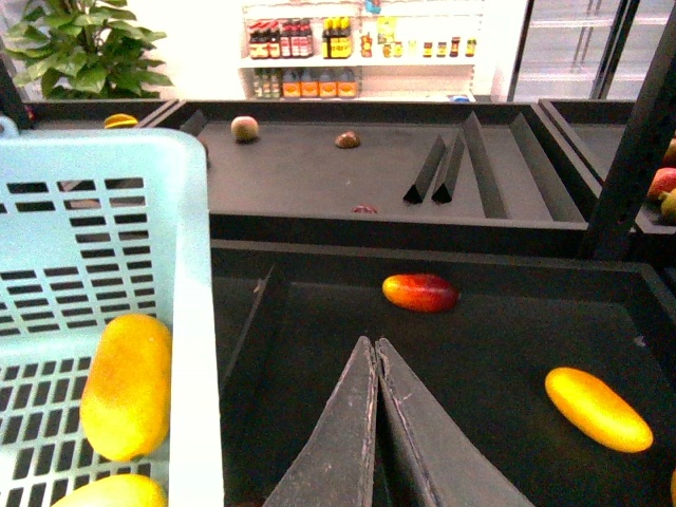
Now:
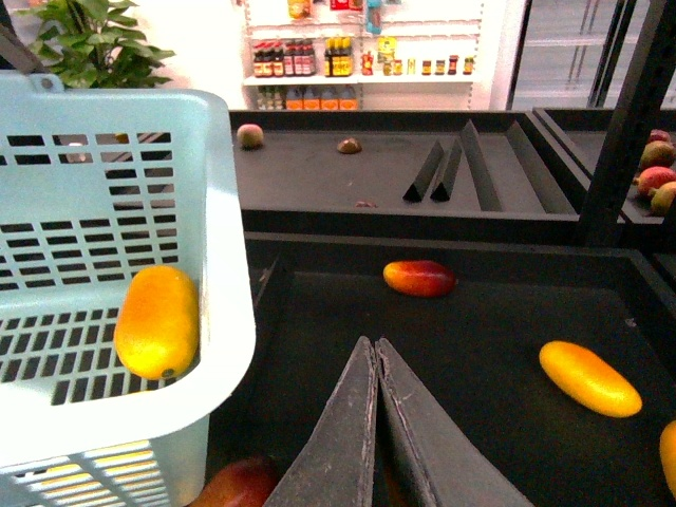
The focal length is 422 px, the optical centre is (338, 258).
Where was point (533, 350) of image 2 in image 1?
[539, 374]
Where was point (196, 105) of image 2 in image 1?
[170, 148]
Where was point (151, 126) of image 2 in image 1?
[121, 172]
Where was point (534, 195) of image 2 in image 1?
[540, 197]
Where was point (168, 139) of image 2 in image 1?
[140, 185]
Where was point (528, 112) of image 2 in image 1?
[534, 104]
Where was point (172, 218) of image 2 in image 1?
[148, 264]
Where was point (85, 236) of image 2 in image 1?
[50, 284]
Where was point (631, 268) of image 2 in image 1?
[641, 284]
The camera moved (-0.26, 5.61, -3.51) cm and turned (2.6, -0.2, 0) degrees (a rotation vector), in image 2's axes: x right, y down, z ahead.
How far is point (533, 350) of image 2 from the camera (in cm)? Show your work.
Same point in image 1: (539, 374)
Lens distortion: small
With the camera's turn undone = (539, 374) rotated by (-2.6, 0.2, 0) degrees = (544, 395)
Parallax in y = 395 - 350 = 45 px
Pixels from centre = 395 - 258 = 137 px
Depth = (focal length · move down - pixels from centre · move ahead) / parallax = (422 · 5.61 - 137 · (-3.51)) / 45 = (2367.42 - (-480.87)) / 45 = 2848.29 / 45 = 63.3 cm
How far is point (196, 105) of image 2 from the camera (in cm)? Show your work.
Same point in image 1: (170, 148)
Lens distortion: small
With the camera's turn undone = (170, 148) rotated by (-2.6, 0.2, 0) degrees = (173, 168)
Parallax in y = 168 - 105 = 63 px
Pixels from centre = 168 - 258 = -90 px
Depth = (focal length · move down - pixels from centre · move ahead) / parallax = (422 · 5.61 - (-90) · (-3.51)) / 63 = (2367.42 - 315.9) / 63 = 2051.52 / 63 = 32.6 cm
